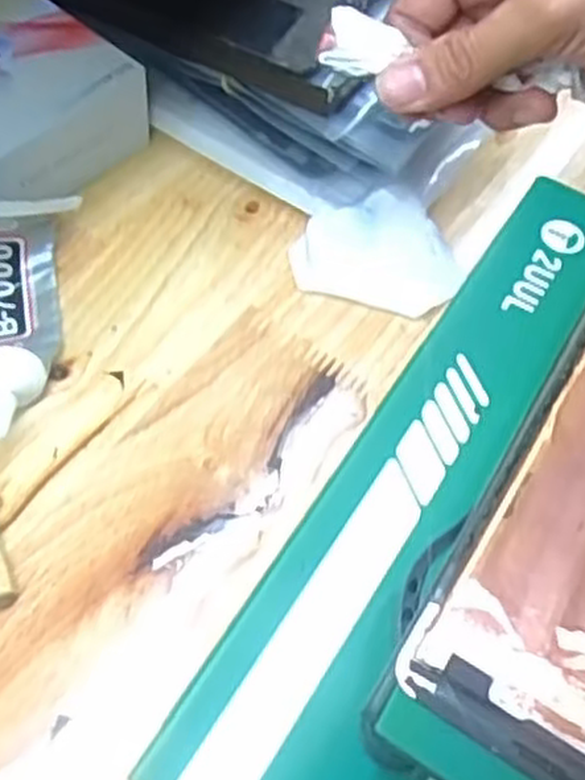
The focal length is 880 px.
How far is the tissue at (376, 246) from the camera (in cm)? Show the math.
Opposite edges: (291, 269), (463, 269)
Physical size ≈ 7.5 cm
Size in the image = 463 - 291 = 172 px
Distance from the camera = focal length × physical size / size in the image = 880 × 7.5 / 172 = 38.4 cm
